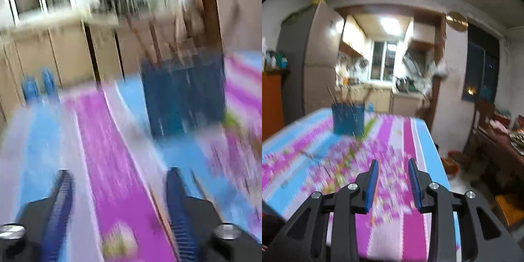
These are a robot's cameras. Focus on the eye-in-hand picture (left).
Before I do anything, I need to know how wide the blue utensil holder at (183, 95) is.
Something like 145 millimeters.
